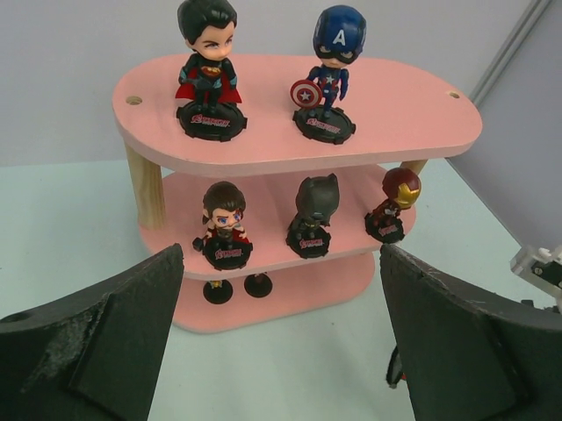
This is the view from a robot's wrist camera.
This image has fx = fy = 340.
How much approach distance remains between the fingertips and the red-headed figurine at (400, 181)? (in centimeters)

20.8 cm.

Should the end effector go left or right so it's aligned with the red-headed figurine at (400, 181)?

Right.

